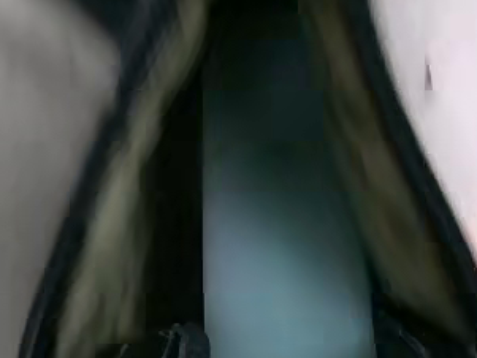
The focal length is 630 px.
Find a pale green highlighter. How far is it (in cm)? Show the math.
Location: (286, 346)
Opposite edges: (203, 248), (360, 237)
Size in pixels = √((360 - 203)² + (248 - 237)²) = 157 px
Physical size ≈ 2.3 cm
Distance from the camera = focal length × physical size / size in pixels = 630 × 2.3 / 157 = 9.2 cm
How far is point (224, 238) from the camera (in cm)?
9.5
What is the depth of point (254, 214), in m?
0.096
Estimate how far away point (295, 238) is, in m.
0.094
